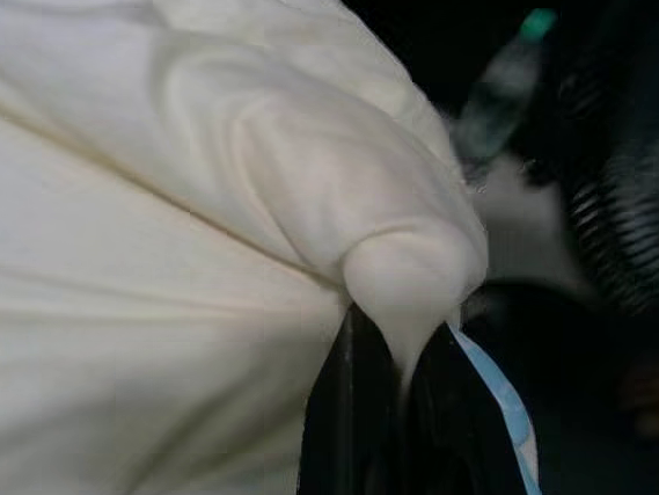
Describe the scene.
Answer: Two black gripper fingers pinch a fold of soft, cream-white fabric that fills much of the view. A strip of light blue shows beside the right finger. The background is dark and blurry, with a clear bottle with a green cap and a dark ridged object.
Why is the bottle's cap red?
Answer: It isn't red; the cap is green.
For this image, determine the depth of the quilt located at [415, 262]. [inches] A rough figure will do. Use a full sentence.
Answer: The estimated depth of the quilt located at [415, 262] from the camera is 3 in.
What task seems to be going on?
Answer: The gripper seems to be pinching and handling a piece of soft fabric.
